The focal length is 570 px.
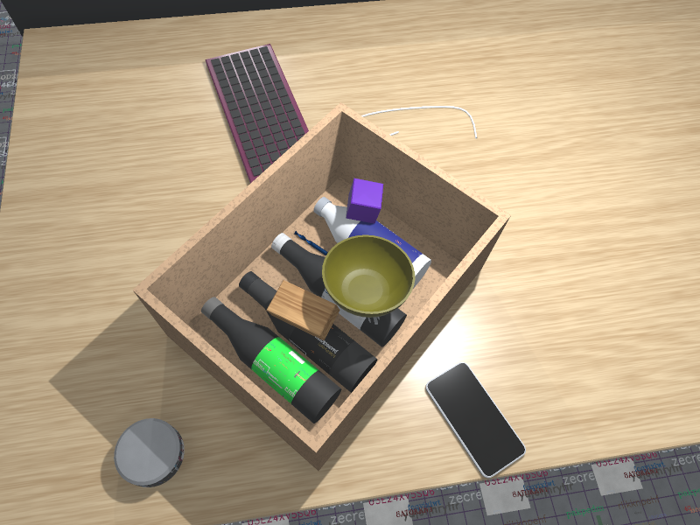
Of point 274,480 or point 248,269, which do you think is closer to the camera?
point 274,480

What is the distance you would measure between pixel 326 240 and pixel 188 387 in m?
0.312

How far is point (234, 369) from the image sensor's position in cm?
66.4

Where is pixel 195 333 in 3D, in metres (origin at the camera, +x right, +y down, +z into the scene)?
(-0.184, 0.085, 0.682)

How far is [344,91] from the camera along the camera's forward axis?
3.552 feet

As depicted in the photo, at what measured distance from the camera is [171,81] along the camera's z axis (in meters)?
1.079

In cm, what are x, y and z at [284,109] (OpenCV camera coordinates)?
(-11.9, -27.8, 104.0)

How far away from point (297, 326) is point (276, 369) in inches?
2.53

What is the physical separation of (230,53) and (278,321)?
57.4cm

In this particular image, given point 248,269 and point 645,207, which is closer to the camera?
point 248,269

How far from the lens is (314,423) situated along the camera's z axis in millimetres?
783

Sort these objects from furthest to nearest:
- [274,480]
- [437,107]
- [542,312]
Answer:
[437,107] → [542,312] → [274,480]

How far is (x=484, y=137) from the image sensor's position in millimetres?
1044

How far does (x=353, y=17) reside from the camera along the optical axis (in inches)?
46.18

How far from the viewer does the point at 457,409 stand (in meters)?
0.814

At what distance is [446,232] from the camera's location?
0.888 m

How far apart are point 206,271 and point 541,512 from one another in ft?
3.291

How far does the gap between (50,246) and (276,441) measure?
483 millimetres

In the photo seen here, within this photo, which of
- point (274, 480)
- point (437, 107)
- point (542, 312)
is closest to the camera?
point (274, 480)

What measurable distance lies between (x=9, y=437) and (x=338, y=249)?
1.705 ft

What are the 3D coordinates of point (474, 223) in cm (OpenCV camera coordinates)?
(17.9, -5.6, 82.1)

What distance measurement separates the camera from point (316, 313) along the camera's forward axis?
2.538 feet
